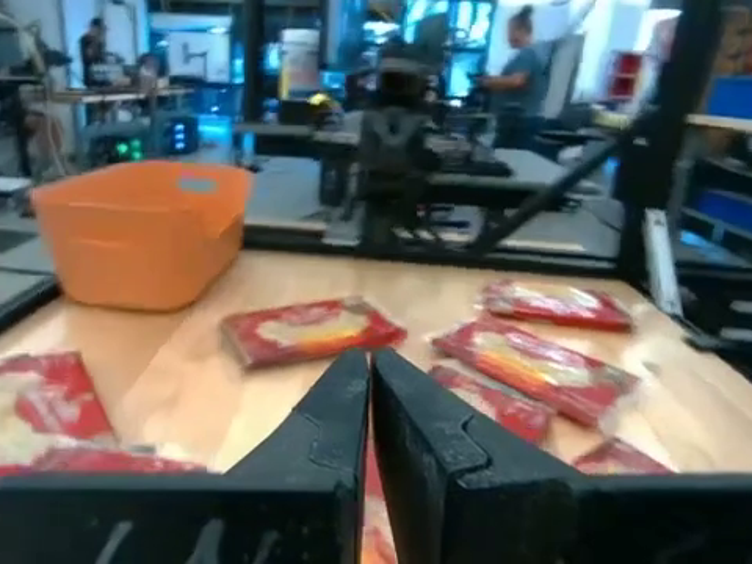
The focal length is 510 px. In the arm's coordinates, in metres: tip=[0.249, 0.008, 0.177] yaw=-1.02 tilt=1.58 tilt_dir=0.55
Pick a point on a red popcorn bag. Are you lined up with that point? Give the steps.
Red popcorn bag: pixel (304, 331)
Spot straight below the gripper: below the image
Error right in the image ≈ -0.024 m
Error up in the image ≈ 0.361 m
Image right, in the arm's axes = (cos(yaw), sin(yaw)) = (cos(-1.02), sin(-1.02)) = (0.523, -0.852)
Image up, in the arm's axes = (-sin(yaw), cos(yaw)) = (0.852, 0.523)
Move = error right · image right + error up · image up = -0.024 · (0.523, -0.852) + 0.361 · (0.852, 0.523) = (0.295, 0.209) m
Goal = tip + move = (0.249, 0.008) + (0.295, 0.209) = (0.544, 0.217) m
Length of the move = √(0.295² + 0.209²) = 0.362 m
Lined up (within 0.02 m)? 0.362 ≥ 0.02, so no
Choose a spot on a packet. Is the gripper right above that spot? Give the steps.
Packet: pixel (582, 386)
Spot straight below the gripper: below the image
Error right in the image ≈ 0.219 m
Error up in the image ≈ 0.287 m
Image right, in the arm's axes = (cos(yaw), sin(yaw)) = (cos(-1.02), sin(-1.02)) = (0.523, -0.852)
Image up, in the arm's axes = (-sin(yaw), cos(yaw)) = (0.852, 0.523)
Move = error right · image right + error up · image up = 0.219 · (0.523, -0.852) + 0.287 · (0.852, 0.523) = (0.359, -0.036) m
Goal = tip + move = (0.249, 0.008) + (0.359, -0.036) = (0.608, -0.028) m
Length of the move = √(0.359² + (-0.036)²) = 0.361 m
Lined up (within 0.02 m)? 0.361 ≥ 0.02, so no
